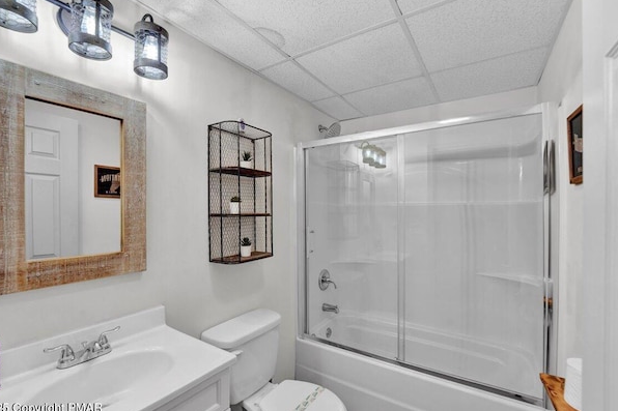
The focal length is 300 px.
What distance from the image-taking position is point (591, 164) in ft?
1.59

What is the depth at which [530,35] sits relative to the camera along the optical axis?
4.92 ft

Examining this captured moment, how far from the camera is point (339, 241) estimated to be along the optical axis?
2.40 meters

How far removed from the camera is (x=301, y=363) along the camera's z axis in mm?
2192

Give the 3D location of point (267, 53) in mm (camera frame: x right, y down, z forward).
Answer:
(-236, -850, 1660)

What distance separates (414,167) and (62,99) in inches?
75.5

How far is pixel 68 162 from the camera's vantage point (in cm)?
107

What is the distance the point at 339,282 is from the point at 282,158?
1.07 metres

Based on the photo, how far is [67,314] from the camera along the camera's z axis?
106 centimetres

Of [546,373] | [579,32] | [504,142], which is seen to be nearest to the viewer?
[579,32]

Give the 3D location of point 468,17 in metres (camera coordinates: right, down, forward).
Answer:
(0.72, -0.85, 1.36)

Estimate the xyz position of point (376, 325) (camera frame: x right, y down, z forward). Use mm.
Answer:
(524, 933, 2319)

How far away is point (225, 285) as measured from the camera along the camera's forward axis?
66.3 inches

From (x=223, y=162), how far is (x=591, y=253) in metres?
1.54

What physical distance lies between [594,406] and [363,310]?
78.5 inches

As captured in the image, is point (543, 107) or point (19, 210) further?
point (543, 107)

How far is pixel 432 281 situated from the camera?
2170 mm

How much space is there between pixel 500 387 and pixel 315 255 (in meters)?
1.34

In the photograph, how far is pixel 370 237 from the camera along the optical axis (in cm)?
227

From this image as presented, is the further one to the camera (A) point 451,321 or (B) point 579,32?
(A) point 451,321

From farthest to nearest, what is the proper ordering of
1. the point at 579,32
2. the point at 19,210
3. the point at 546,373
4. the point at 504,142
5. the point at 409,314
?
1. the point at 409,314
2. the point at 504,142
3. the point at 546,373
4. the point at 579,32
5. the point at 19,210

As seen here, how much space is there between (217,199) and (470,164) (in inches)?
64.9

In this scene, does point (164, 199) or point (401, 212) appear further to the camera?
point (401, 212)
